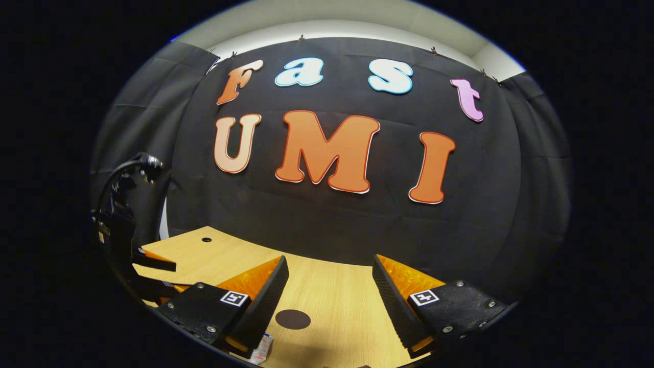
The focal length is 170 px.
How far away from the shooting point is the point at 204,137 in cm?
64.8

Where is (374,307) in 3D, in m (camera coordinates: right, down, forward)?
(0.147, 0.353, 0.376)

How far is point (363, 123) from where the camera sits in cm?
45.9

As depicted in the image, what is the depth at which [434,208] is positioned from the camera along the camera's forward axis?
472 mm

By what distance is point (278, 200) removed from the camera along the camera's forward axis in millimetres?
623

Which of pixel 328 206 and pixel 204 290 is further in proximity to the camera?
pixel 328 206

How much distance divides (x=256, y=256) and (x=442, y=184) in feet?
2.479

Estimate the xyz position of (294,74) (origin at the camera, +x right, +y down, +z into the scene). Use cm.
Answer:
(-11.6, -56.1, 47.7)

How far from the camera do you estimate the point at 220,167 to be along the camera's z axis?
0.664 metres

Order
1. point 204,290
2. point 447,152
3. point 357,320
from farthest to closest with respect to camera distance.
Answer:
point 447,152
point 357,320
point 204,290

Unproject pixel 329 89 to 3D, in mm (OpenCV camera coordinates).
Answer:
(19, -427, 459)

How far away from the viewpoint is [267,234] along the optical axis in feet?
2.261

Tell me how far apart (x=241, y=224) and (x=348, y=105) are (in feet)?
2.353

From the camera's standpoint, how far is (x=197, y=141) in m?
0.665

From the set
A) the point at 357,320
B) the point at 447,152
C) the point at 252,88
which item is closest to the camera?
the point at 357,320

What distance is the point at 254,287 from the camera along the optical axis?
8.9cm

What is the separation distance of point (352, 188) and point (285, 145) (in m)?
0.284

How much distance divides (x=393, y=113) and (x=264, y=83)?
537 millimetres

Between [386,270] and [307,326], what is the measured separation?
1.169ft

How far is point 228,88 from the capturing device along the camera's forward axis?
0.560 metres

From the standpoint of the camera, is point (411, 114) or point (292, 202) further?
point (292, 202)

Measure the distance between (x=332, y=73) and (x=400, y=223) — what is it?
647 mm

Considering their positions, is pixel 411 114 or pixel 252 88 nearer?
pixel 411 114
